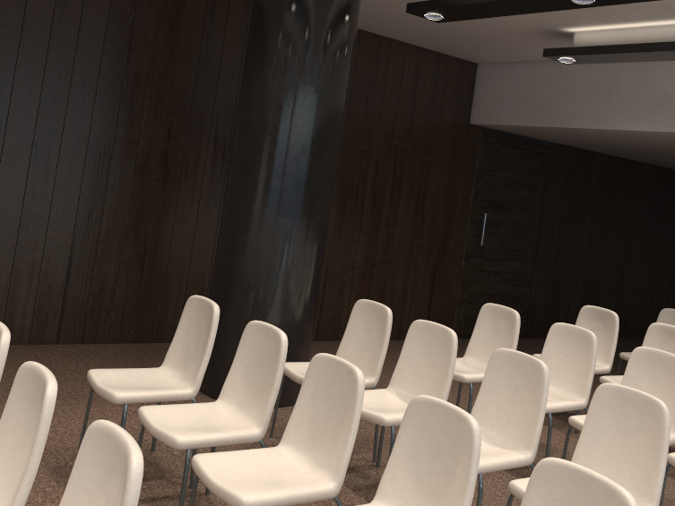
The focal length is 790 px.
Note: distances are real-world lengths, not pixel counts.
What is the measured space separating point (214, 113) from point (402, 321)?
320cm

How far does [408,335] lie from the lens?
470 cm

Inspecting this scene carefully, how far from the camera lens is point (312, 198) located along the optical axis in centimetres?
553

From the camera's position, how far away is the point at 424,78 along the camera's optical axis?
27.3 ft

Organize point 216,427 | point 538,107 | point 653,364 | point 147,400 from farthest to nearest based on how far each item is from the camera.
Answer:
point 538,107, point 653,364, point 147,400, point 216,427

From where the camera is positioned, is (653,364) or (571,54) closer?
(653,364)

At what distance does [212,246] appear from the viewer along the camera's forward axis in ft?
23.4

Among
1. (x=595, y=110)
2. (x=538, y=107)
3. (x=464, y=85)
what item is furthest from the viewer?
(x=464, y=85)

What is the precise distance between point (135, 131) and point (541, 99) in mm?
4154

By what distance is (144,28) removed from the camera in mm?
6374

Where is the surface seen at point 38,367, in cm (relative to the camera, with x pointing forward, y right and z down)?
(262, -97, 37)

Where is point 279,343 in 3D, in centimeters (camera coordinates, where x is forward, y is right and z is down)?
(371, -27, 41)

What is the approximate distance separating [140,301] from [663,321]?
467cm

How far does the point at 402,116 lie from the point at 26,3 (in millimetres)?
3945

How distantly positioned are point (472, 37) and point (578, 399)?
3.69 meters

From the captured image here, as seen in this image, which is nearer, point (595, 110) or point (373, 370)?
point (373, 370)

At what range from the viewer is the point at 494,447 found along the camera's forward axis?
13.1 feet

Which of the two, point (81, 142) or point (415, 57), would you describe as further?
point (415, 57)

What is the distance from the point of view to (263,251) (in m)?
5.47

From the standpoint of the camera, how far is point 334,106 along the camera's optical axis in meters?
5.53

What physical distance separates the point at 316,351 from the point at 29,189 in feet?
9.84

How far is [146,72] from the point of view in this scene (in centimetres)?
645

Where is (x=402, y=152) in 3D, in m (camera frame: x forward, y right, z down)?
(8.29, 0.69, -1.06)
